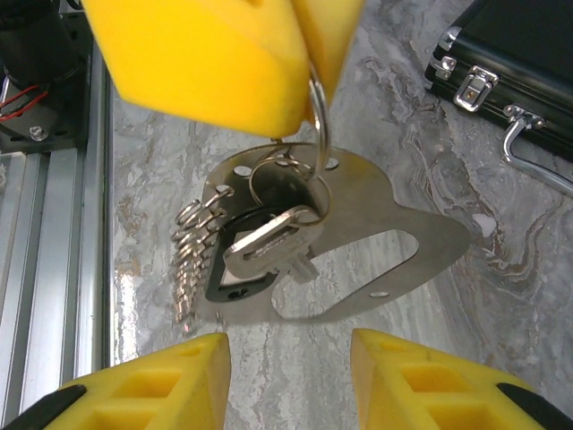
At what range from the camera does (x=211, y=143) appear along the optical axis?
314mm

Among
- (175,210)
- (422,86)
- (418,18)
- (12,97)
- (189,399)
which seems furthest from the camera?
(418,18)

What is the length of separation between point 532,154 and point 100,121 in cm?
40.6

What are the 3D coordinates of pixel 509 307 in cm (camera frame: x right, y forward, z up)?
(16.0, 24.9, -6.6)

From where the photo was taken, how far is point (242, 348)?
22.6cm

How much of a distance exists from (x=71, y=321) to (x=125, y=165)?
13.1cm

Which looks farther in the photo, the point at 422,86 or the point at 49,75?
the point at 422,86

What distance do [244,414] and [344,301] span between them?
92mm

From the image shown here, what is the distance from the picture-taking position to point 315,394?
0.703ft

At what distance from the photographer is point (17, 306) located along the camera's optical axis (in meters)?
0.233

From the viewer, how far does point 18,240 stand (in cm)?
25.7

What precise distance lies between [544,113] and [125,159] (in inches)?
14.42

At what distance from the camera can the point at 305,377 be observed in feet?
0.718

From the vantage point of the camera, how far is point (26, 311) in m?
0.232

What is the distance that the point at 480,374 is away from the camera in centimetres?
6.6

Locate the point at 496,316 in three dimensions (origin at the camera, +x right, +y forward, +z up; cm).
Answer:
(14.8, 24.5, -7.2)

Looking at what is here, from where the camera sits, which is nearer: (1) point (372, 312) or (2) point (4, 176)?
(1) point (372, 312)

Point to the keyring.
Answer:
(319, 116)
